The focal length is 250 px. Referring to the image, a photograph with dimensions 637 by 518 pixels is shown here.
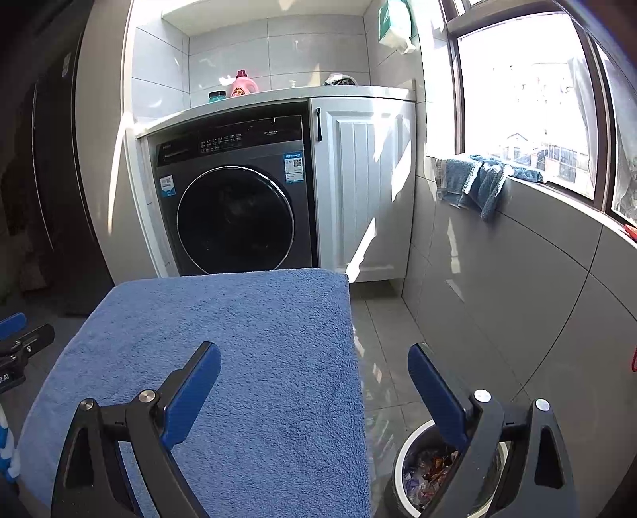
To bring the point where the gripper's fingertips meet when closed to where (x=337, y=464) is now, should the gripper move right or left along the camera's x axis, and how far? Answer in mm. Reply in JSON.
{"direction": "right", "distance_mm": 22}

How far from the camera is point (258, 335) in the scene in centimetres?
35.8

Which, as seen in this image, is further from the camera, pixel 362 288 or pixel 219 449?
pixel 362 288

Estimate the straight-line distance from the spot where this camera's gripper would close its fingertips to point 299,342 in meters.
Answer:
0.22

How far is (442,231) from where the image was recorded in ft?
2.42

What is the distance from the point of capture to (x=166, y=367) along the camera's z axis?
0.30 metres

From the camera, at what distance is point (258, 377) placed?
29.4 centimetres

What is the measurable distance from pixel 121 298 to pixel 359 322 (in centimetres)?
91.0

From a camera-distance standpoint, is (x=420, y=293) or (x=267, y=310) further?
(x=420, y=293)

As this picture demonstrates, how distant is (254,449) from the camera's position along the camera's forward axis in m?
0.21

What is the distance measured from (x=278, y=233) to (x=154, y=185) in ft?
1.90

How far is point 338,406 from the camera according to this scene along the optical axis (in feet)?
0.82

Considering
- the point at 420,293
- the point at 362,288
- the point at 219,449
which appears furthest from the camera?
the point at 362,288

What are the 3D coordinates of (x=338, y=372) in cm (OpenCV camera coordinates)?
(3.1, 11.9, 29.1)

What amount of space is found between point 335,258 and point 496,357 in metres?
0.74

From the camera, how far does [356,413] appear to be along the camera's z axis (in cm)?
24.6

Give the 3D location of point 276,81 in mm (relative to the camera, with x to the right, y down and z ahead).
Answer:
(-220, -1159, 1092)

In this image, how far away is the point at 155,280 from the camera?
1.705ft

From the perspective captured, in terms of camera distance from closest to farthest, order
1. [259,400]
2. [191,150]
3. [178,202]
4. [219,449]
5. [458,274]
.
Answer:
1. [219,449]
2. [259,400]
3. [458,274]
4. [191,150]
5. [178,202]

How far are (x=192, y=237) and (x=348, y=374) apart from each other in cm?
85.5

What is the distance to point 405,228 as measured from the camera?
3.218 feet

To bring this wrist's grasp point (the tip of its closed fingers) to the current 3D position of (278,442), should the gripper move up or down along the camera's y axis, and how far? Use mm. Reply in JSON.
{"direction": "down", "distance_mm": 138}

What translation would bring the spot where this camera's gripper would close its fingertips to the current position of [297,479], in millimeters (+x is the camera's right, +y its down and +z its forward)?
(-18, 160, 49)

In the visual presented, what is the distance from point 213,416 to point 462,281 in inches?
28.06

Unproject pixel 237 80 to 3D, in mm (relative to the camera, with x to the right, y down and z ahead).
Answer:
(-432, -1117, 1007)

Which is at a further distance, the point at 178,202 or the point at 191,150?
the point at 178,202

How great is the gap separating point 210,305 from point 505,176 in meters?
0.68
